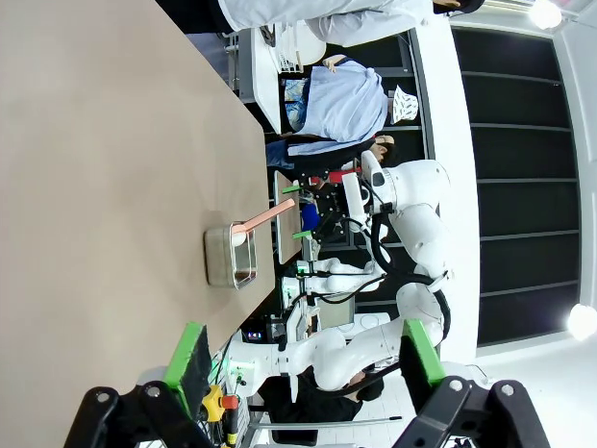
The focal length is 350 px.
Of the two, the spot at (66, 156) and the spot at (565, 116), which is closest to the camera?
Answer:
spot at (66, 156)
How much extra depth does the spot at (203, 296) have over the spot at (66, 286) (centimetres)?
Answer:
32.5
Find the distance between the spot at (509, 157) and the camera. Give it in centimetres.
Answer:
420.8
